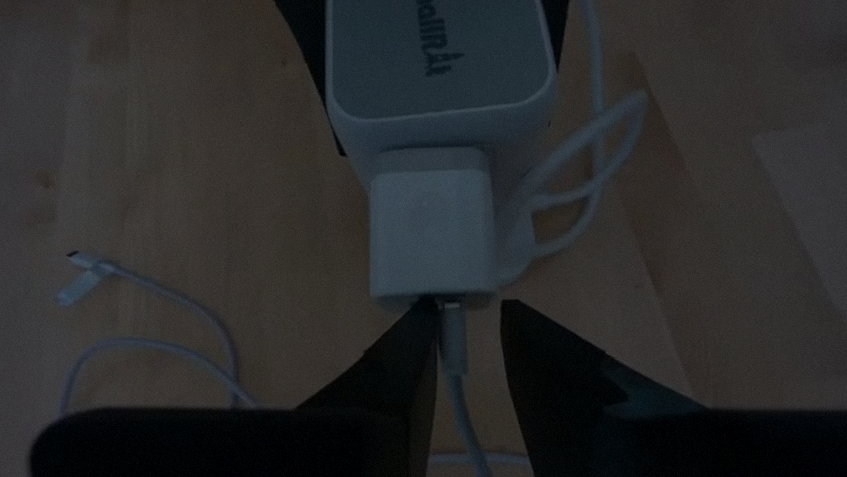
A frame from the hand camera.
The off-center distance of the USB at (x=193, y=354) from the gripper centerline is 134 mm left.
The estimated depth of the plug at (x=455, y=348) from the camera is 102 mm.
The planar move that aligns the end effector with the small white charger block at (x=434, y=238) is 8 mm left and 22 mm up.
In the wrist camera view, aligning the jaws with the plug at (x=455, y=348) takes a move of 3 mm left and 3 mm down.
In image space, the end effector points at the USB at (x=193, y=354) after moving down.
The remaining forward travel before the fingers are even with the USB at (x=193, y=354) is 95 mm.
